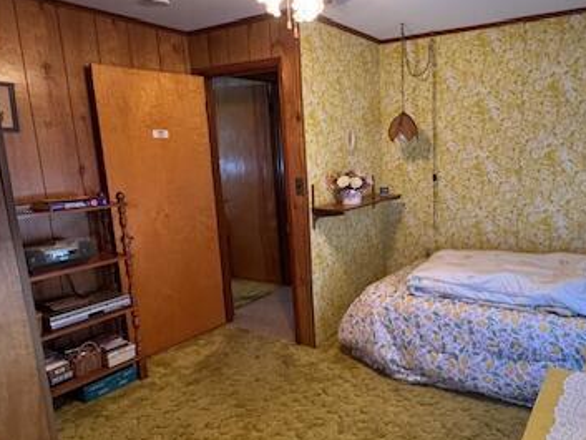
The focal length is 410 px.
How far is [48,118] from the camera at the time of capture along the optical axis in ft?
9.24

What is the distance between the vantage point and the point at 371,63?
340cm

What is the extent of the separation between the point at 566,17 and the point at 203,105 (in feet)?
9.07

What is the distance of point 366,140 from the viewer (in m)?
3.43

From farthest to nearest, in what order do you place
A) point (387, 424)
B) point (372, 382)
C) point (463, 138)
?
point (463, 138)
point (372, 382)
point (387, 424)

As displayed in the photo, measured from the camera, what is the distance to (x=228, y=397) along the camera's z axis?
8.53 ft

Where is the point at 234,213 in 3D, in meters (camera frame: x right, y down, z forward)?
(-0.56, -0.07, 4.76)

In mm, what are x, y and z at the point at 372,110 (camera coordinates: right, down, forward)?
(726, -956, 3492)

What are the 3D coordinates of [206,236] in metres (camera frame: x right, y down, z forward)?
(-0.63, 0.13, 3.51)

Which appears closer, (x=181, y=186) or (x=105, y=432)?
(x=105, y=432)

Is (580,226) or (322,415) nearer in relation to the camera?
(322,415)

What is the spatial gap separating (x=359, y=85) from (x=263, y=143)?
4.72 ft

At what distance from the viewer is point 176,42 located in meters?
3.31

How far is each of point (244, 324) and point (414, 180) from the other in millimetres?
1937

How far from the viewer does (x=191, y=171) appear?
11.0 ft

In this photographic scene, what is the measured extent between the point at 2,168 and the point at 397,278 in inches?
92.0

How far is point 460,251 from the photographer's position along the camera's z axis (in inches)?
118

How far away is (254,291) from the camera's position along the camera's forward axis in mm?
4494

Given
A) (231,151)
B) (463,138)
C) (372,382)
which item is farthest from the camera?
(231,151)

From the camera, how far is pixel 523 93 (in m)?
2.83

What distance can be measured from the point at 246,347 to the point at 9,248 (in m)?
2.38

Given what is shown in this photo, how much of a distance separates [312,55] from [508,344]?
87.4 inches
